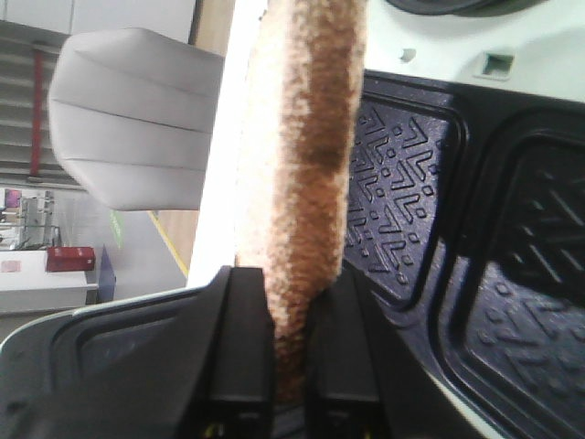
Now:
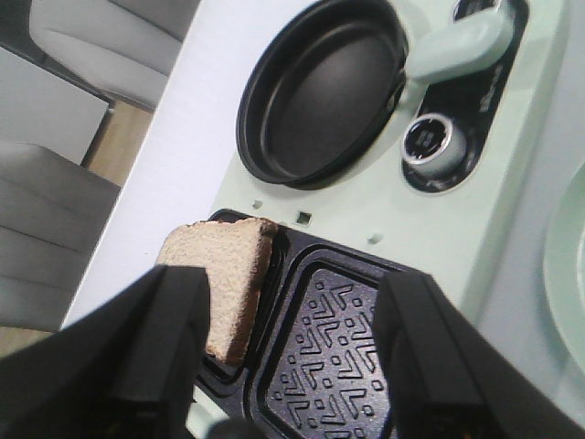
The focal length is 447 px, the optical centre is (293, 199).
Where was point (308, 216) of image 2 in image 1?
[506, 60]
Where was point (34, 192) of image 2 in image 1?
[148, 79]
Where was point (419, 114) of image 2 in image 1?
out of view
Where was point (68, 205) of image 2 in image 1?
[182, 87]
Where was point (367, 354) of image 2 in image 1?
out of view
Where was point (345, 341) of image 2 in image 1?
out of view
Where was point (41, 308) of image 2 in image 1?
[183, 189]
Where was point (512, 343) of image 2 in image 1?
out of view
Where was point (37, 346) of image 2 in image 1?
on the gripper
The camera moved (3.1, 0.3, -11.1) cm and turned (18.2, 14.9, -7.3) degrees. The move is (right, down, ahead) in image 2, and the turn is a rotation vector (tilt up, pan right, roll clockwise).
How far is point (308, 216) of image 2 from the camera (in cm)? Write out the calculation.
In image 1: (506, 60)
Lens distortion: small
Corrected for the turn = (506, 60) rotated by (-18.2, -14.9, 7.3) degrees = (376, 229)
Disparity in x = 376 - 308 = 68 px
Pixels from centre = 376 - 293 = 83 px
Depth = (focal length * move right - pixels from centre * move ahead) / disparity = (447 * 3.1 - 83 * (-11.1)) / 68 = (1385.7 - (-921.3)) / 68 = 2307 / 68 = 33.9 cm
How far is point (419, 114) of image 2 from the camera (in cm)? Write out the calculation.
In image 1: out of view, so can't triangulate
Depth ≈ 30.6 cm
